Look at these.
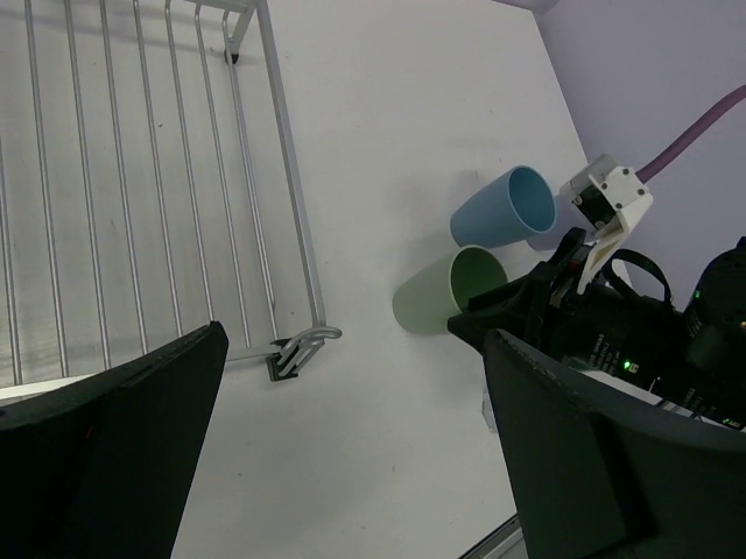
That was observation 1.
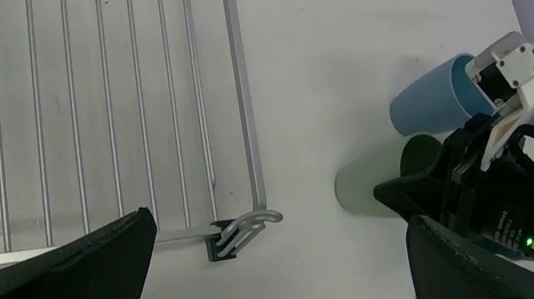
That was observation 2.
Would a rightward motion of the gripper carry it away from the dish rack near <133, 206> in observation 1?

Yes.

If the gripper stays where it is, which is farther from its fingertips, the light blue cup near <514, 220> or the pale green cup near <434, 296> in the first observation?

The light blue cup.

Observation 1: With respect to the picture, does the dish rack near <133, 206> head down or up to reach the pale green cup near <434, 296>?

Down.

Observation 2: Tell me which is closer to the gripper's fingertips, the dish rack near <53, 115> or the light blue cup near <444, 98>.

The dish rack.

